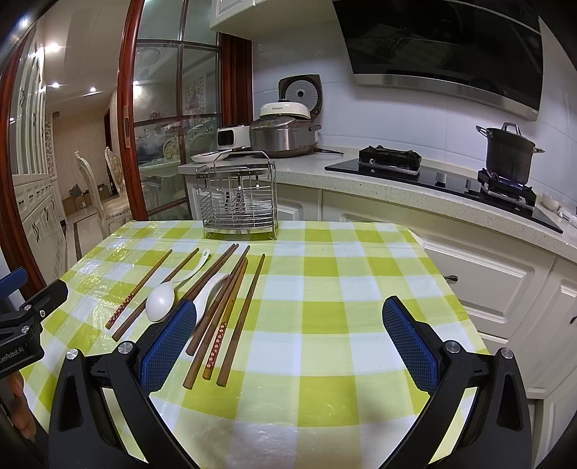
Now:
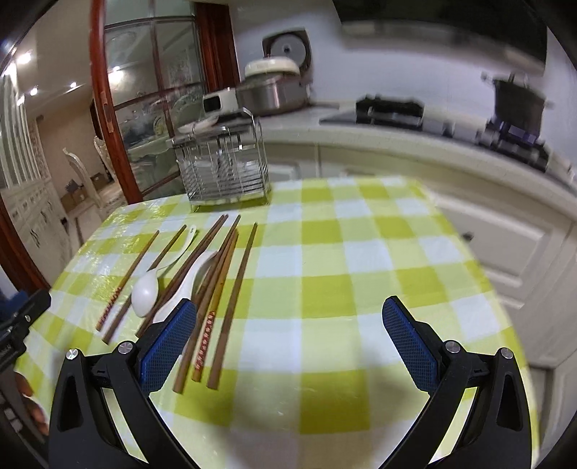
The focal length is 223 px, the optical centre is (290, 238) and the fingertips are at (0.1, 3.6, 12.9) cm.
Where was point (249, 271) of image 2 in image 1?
[257, 293]
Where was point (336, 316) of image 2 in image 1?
[331, 333]
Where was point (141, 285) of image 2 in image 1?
[156, 294]
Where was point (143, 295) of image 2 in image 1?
[158, 303]
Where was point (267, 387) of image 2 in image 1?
[269, 386]
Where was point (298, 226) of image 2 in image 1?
[301, 260]
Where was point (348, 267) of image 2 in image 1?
[343, 296]
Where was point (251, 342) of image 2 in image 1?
[257, 350]
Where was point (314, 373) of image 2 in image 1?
[311, 376]
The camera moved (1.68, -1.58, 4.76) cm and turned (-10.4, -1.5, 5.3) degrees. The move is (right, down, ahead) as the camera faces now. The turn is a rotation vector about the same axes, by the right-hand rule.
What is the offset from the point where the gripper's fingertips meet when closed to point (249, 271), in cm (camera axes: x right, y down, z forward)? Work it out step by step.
In image 1: (257, 293)
Lens distortion: small
Corrected for the turn = (257, 293) rotated by (10.4, 1.5, -5.3) degrees = (267, 254)
Parallax in x = 267 − 249 = 18 px
Pixels from centre = 267 − 290 = -23 px
Depth = (focal length × move right − pixels from centre × move ahead) ÷ parallax = (223 × 1.68 − (-23) × 4.76) ÷ 18 = (374.64 − (-109.48)) ÷ 18 = 484.12 ÷ 18 = 26.9 cm
Right of the camera = (x − centre x) × depth ÷ focal length = (249 − 290) × 26.9 ÷ 223 = -4.9 cm
Down from the camera = (y − centre y) × depth ÷ focal length = (271 − 238) × 26.9 ÷ 223 = 4.0 cm
Offset = (right, down, depth) − fingertips = (-4.9, 4.0, 26.9) − (0.1, 3.6, 12.9) = (-5.0, 0.4, 14.0) cm
Would closing now pinch that exact spot? no
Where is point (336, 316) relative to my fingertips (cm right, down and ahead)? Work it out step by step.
In image 1: (331, 333)
Lens distortion: too large to triangulate
Depth ≈ 20.8 cm
Right of the camera ≈ 4.6 cm
Down from the camera ≈ 7.7 cm
Offset = (right, down, depth) − fingertips = (4.6, 7.7, 20.8) − (0.1, 3.6, 12.9) = (4.5, 4.1, 7.9) cm
Would closing now pinch that exact spot? no
